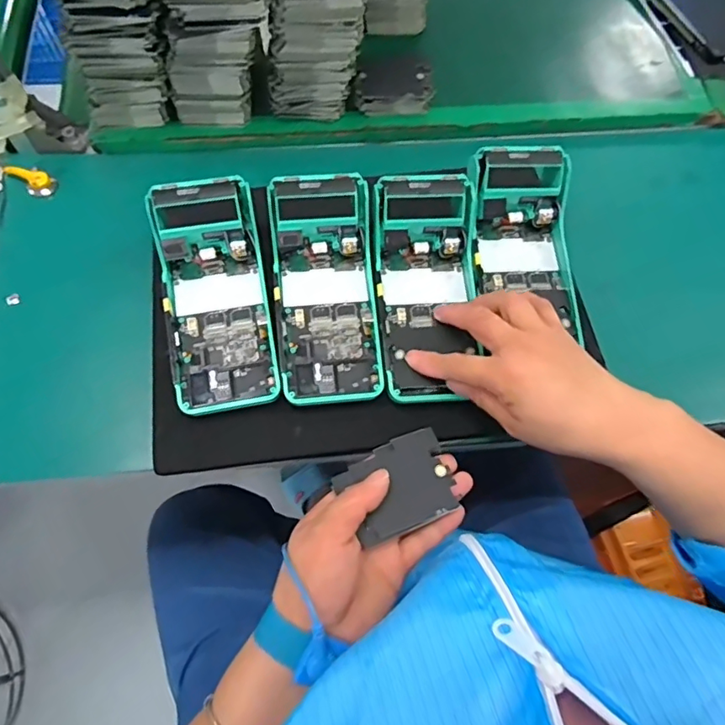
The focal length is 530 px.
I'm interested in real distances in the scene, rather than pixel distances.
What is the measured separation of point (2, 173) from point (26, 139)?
39mm

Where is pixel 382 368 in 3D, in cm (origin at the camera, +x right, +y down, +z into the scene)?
(1.5, 0.5, 39.5)

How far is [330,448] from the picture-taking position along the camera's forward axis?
39.8 cm

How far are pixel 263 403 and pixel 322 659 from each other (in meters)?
0.172

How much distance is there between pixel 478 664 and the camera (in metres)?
0.228

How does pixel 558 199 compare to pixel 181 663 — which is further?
pixel 181 663

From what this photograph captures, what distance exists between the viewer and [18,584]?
3.422 feet

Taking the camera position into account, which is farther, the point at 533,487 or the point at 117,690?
the point at 117,690

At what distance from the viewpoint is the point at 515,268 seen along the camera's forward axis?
45.4cm

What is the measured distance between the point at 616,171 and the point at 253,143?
0.334 metres

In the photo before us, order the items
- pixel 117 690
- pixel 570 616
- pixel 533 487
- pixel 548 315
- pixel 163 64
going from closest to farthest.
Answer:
pixel 570 616
pixel 548 315
pixel 163 64
pixel 533 487
pixel 117 690

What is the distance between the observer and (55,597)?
1082 millimetres

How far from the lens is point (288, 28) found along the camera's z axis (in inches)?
16.05

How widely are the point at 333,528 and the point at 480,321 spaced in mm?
170

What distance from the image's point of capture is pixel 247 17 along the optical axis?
395 mm

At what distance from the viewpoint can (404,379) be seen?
0.391m

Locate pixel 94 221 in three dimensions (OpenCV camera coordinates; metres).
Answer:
(-0.236, -0.124, 0.468)

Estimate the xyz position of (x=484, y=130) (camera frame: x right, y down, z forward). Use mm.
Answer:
(119, -227, 525)

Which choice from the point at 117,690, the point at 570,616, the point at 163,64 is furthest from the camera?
the point at 117,690

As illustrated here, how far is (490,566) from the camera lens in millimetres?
269

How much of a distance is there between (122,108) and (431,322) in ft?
1.073

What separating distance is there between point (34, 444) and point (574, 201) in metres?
0.490

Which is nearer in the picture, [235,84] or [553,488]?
[235,84]
